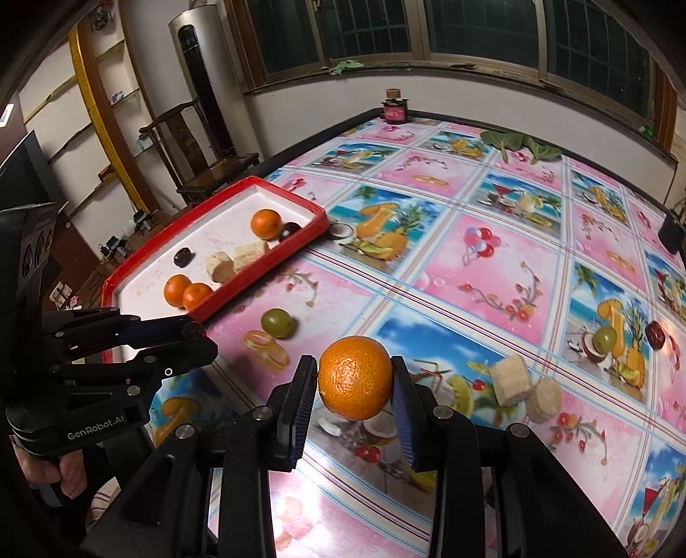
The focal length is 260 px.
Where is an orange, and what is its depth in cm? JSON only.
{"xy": [356, 372], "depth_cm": 10.3}
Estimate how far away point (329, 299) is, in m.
0.233
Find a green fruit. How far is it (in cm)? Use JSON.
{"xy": [277, 322], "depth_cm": 20.5}
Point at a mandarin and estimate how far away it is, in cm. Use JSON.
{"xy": [177, 283], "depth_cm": 23.2}
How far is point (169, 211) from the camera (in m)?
1.702
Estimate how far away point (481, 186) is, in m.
0.315
